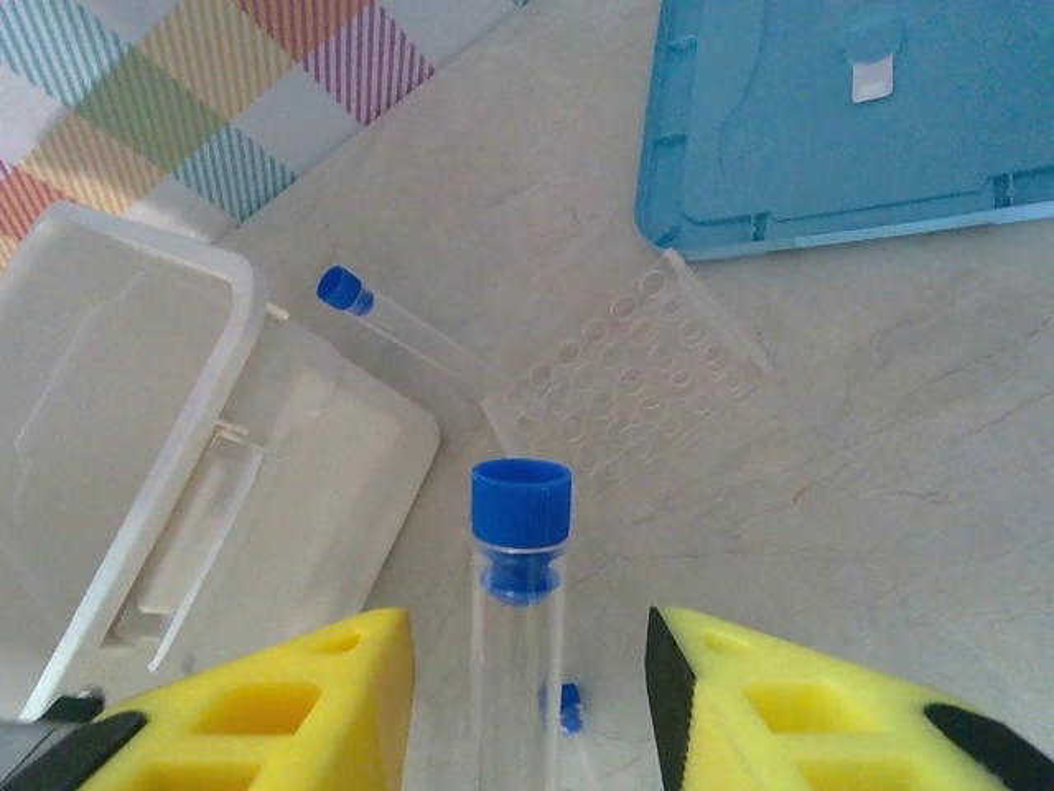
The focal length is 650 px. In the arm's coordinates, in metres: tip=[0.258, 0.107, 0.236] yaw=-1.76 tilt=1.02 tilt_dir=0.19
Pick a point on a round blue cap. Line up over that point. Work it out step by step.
Round blue cap: at (521, 495)
Where the gripper would land: (807, 685)
Error right in the image ≈ 0.003 m
Error up in the image ≈ 0.020 m
Image right, in the arm's axes = (cos(yaw), sin(yaw)) = (cos(-1.76), sin(-1.76)) = (-0.188, -0.982)
Image up, in the arm's axes = (-sin(yaw), cos(yaw)) = (0.982, -0.188)
Move = error right · image right + error up · image up = 0.003 · (-0.188, -0.982) + 0.020 · (0.982, -0.188) = (0.019, -0.007) m
Target = tip + move = (0.258, 0.107) + (0.019, -0.007) = (0.277, 0.100) m
Length of the move = √(0.019² + (-0.007)²) = 0.02025 m
Already lined up (within 0.02 m)? 0.02025 ≥ 0.02, so no
